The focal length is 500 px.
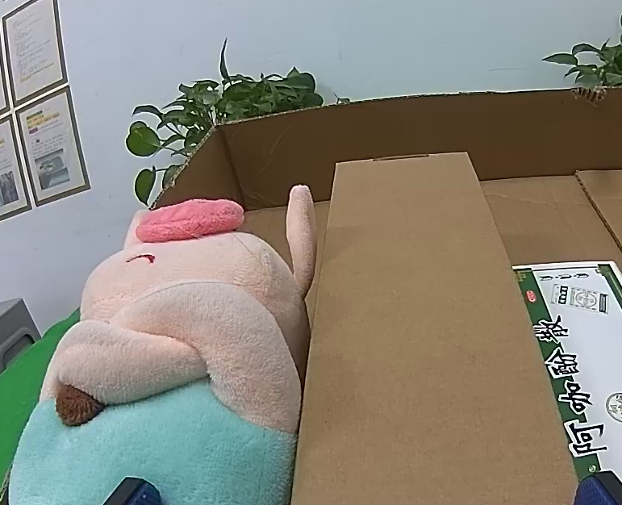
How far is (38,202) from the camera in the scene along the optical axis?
1.294m

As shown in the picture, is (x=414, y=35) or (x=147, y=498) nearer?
(x=147, y=498)

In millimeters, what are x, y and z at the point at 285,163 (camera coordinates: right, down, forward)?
(-20, -68, 377)

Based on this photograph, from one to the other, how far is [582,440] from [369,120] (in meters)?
0.271

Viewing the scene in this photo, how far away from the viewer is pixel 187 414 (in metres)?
0.126

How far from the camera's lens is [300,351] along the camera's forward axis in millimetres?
169

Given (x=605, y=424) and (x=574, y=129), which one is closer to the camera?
(x=605, y=424)

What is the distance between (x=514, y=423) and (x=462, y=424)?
0.015m

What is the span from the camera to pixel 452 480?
4.56 inches

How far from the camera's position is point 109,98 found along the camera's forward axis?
1.180m

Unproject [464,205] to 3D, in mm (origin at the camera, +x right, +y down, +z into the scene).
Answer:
(72, -24, 229)

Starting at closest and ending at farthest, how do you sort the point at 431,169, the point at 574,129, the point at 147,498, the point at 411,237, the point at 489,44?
the point at 147,498 → the point at 411,237 → the point at 431,169 → the point at 574,129 → the point at 489,44

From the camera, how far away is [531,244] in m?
0.295

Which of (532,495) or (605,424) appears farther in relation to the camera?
(605,424)

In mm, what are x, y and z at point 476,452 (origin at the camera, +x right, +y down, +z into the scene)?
(44, 53, 122)

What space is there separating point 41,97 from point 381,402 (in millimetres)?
1385

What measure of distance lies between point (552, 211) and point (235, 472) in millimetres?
287

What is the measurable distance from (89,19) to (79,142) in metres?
0.331

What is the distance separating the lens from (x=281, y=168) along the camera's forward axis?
38.0 centimetres

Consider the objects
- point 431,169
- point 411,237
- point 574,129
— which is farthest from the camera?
point 574,129

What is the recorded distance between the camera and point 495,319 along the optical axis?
16.3 centimetres

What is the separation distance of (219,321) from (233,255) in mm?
37

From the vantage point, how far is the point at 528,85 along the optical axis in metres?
1.053
